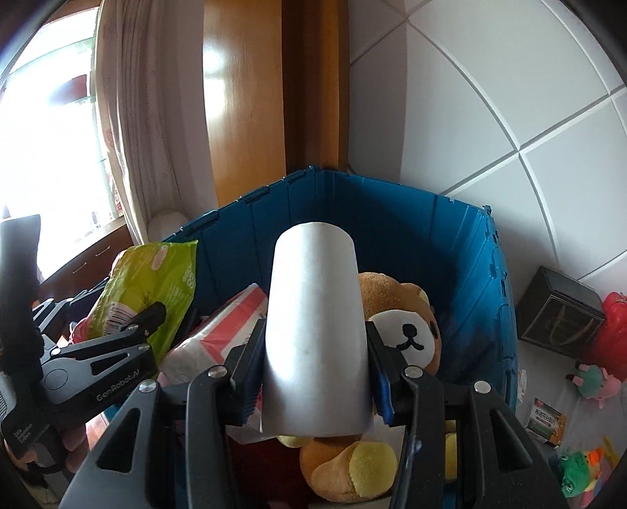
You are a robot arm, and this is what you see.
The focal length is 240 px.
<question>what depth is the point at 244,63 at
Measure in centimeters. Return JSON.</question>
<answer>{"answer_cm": 42.8}</answer>
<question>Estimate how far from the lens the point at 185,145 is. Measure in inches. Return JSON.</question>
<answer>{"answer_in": 37.2}</answer>
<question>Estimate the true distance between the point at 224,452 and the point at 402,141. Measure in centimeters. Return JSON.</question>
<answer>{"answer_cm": 63.3}</answer>
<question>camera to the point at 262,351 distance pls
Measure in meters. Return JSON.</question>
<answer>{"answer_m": 0.096}</answer>
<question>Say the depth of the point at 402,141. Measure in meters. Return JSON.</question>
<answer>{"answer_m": 0.512}</answer>
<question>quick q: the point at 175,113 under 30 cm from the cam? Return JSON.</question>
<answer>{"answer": false}</answer>
